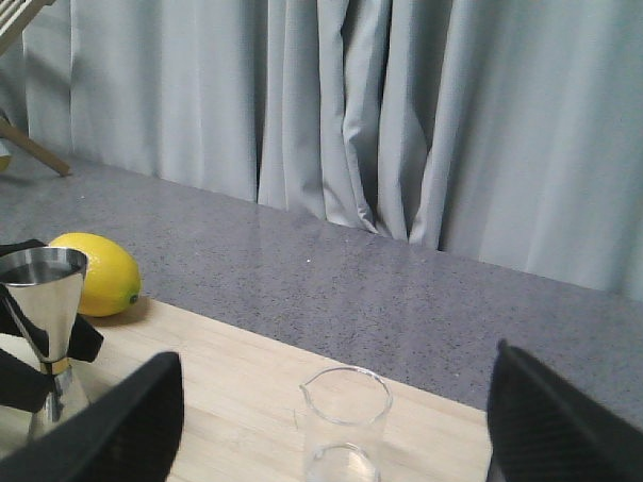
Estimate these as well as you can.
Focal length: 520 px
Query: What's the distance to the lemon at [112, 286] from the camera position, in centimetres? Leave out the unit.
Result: 41.1
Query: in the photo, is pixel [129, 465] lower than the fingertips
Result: yes
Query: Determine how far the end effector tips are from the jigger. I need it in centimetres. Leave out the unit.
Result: 22.3
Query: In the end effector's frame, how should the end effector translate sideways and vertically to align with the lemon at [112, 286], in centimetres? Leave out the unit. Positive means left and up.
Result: +17.9, -10.5
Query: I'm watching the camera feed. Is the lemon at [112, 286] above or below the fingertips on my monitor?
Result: above
